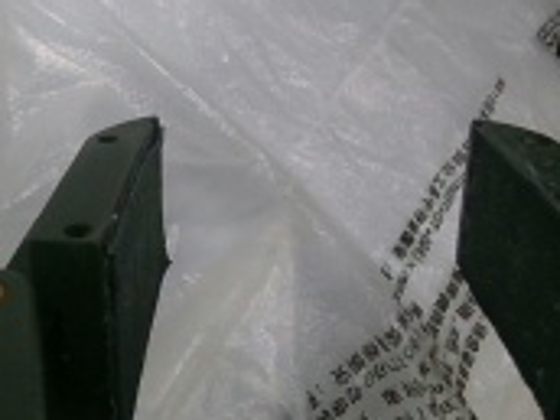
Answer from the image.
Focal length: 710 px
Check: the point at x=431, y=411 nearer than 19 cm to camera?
Yes.
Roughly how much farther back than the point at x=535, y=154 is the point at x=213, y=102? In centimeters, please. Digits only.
5
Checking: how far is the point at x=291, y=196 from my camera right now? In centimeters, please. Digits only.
14
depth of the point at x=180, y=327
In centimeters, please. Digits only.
13
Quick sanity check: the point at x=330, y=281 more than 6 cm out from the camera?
Yes.
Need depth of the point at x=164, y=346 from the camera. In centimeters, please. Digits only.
12
